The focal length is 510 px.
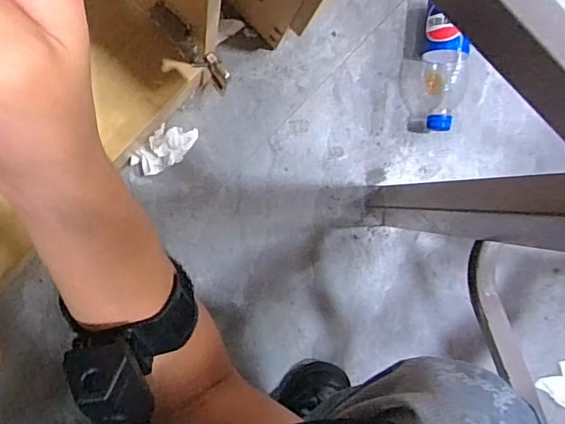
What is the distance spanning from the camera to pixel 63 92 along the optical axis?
0.164 metres

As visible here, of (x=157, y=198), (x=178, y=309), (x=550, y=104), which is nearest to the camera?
(x=550, y=104)

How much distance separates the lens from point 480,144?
2.318ft

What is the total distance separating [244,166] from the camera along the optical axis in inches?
25.84

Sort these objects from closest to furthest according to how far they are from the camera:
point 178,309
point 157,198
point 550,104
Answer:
point 550,104
point 178,309
point 157,198

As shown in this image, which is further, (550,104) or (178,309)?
(178,309)

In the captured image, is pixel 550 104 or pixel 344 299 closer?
pixel 550 104

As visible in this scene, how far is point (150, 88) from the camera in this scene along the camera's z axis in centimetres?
54.1

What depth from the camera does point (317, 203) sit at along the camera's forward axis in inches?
26.50

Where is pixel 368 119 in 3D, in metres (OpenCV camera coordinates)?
(0.113, -0.123, 0.681)

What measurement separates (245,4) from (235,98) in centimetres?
11.2

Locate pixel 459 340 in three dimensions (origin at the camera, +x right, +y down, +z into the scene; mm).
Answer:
(236, 172, 694)

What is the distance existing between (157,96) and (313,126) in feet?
0.711

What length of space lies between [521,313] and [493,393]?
17.68 inches

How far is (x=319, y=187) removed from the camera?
0.674 metres

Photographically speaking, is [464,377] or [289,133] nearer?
[464,377]

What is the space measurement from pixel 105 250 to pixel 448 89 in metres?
0.551

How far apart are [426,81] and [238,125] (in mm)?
255

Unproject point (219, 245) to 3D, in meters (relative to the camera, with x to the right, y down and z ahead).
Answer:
(-0.082, 0.043, 0.655)

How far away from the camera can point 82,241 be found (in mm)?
219

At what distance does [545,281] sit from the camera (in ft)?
2.352

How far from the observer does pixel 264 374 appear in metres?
0.664

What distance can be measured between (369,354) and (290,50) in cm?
41.3
